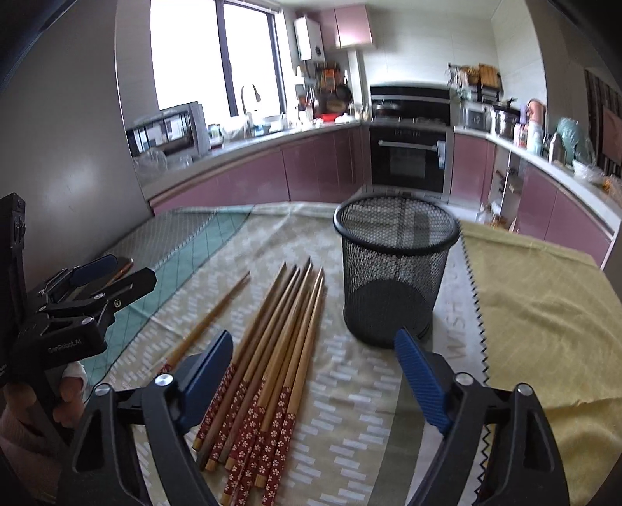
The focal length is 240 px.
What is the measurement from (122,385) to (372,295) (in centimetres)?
24.9

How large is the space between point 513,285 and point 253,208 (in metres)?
0.416

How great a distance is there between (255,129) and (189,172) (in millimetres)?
1057

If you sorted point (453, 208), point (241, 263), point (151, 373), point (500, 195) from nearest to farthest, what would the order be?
point (151, 373) → point (241, 263) → point (500, 195) → point (453, 208)

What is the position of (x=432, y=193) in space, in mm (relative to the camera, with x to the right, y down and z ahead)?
(1186, -752, 2074)

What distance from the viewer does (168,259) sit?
339 millimetres

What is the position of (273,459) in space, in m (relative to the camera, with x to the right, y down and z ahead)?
(-0.025, 0.121, 0.115)

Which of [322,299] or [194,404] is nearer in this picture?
[194,404]

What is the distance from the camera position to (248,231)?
0.367 meters

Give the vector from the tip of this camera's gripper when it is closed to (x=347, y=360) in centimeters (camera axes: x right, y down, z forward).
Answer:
(2.6, 3.5, 4.8)

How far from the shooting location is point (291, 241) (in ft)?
1.085

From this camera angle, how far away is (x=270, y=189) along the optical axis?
1073mm

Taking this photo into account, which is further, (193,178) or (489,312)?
(193,178)

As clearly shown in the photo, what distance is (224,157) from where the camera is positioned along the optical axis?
77.2 centimetres

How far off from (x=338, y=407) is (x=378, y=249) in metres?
0.110

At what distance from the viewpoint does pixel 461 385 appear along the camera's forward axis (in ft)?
0.202

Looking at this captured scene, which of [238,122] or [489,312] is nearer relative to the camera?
[489,312]

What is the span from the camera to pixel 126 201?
42.9 cm

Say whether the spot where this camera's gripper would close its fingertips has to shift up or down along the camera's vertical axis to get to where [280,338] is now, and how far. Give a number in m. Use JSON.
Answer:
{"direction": "down", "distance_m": 0.022}

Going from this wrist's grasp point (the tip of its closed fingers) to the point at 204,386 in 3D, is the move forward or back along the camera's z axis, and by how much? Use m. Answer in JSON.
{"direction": "back", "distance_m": 0.054}

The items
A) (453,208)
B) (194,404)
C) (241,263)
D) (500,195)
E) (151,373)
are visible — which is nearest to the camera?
(194,404)

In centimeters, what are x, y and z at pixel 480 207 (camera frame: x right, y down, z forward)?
(163.4, -60.3, 185.1)

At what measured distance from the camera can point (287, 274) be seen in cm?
27.5

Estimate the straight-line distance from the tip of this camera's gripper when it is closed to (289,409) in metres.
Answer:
0.064

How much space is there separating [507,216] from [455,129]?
970 mm

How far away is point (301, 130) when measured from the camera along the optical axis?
121.8 cm

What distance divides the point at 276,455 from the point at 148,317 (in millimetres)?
221
